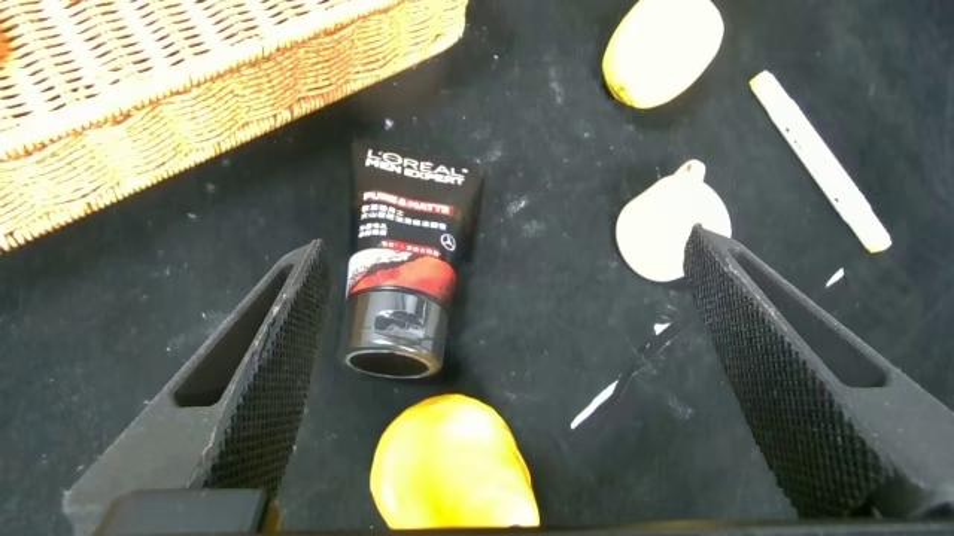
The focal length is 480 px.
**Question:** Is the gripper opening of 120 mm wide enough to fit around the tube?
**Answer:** yes

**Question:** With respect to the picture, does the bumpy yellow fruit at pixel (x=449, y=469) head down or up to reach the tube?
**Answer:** up

